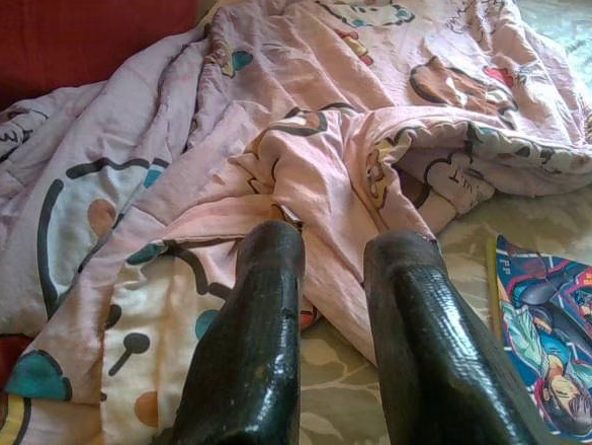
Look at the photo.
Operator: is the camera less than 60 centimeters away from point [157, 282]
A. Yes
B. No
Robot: A. Yes
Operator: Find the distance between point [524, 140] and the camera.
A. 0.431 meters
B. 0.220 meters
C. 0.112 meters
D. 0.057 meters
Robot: A. 0.431 meters
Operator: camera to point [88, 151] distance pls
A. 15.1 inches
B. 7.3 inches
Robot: A. 15.1 inches
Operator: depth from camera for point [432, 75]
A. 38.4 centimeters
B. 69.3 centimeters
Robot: B. 69.3 centimeters
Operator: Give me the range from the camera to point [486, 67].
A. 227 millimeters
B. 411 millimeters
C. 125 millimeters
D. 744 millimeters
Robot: D. 744 millimeters
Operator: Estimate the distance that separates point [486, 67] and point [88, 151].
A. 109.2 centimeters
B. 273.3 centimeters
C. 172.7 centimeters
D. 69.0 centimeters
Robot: D. 69.0 centimeters
